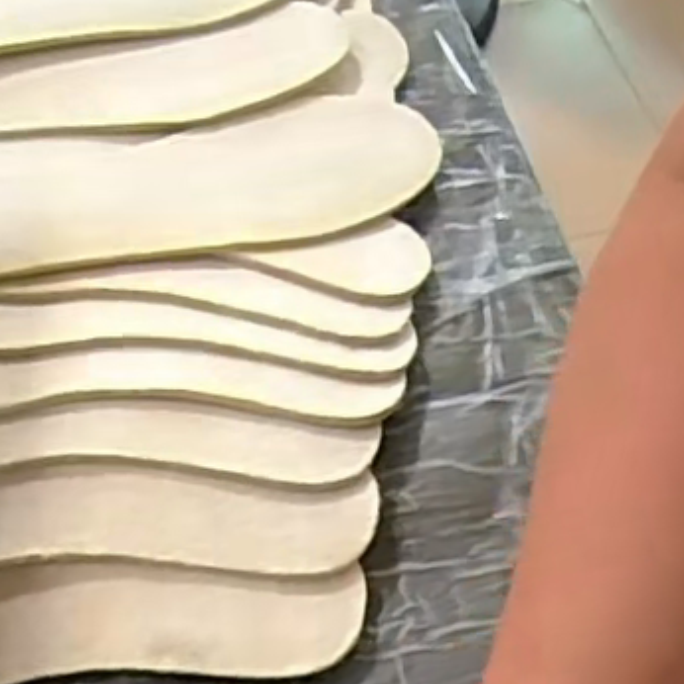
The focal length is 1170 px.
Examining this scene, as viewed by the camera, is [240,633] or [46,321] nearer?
[240,633]

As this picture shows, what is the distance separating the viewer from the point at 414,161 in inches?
24.62

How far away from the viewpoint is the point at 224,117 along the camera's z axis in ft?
2.006

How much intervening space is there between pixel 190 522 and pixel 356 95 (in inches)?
10.59

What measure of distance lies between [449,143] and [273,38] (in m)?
0.111

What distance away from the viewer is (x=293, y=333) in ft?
1.734

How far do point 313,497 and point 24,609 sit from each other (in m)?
0.129

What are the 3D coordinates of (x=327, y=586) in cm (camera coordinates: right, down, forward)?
(-0.6, 10.0, 47.6)

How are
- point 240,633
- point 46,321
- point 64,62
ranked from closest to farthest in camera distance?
1. point 240,633
2. point 46,321
3. point 64,62

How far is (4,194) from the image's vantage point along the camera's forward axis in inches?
22.23

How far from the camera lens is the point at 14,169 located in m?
0.580

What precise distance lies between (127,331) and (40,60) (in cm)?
18.1

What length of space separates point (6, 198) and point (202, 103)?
0.398ft

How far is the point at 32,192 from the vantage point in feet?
1.858

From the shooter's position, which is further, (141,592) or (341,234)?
(341,234)

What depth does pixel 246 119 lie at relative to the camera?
0.612 m

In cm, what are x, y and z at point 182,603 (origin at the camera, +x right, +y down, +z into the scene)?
(-6.5, 10.7, 47.2)

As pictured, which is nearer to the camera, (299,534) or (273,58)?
(299,534)

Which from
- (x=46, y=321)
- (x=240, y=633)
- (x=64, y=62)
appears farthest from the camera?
(x=64, y=62)

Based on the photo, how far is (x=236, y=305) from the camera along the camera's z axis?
55.3 centimetres

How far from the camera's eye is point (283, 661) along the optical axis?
18.12 inches

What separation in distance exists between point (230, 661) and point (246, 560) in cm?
4.2

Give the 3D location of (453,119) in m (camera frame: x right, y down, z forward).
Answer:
(0.061, -0.122, 0.653)
